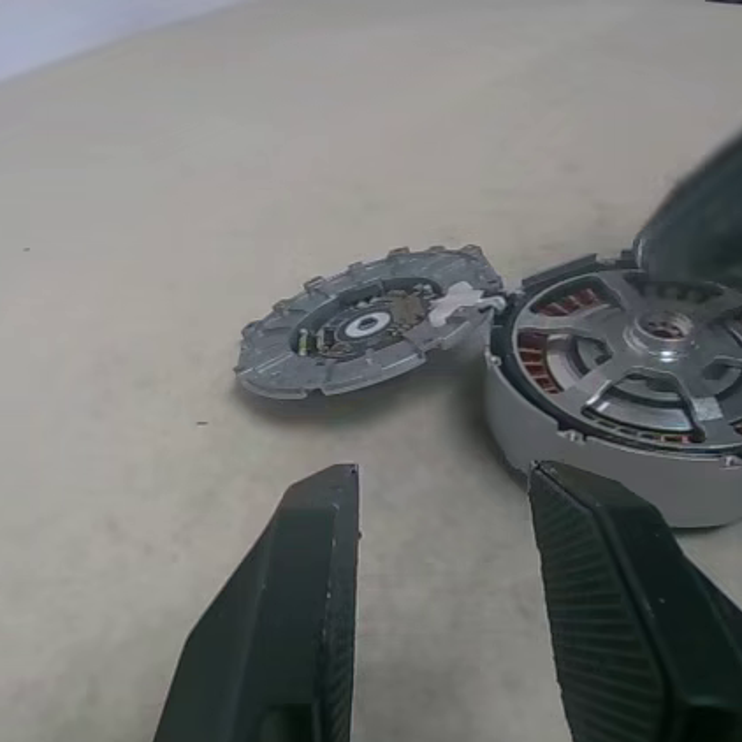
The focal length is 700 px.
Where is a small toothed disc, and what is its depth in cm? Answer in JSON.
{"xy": [357, 329], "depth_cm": 22.2}
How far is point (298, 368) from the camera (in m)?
0.206
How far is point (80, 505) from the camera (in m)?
0.197
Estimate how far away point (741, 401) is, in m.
0.173
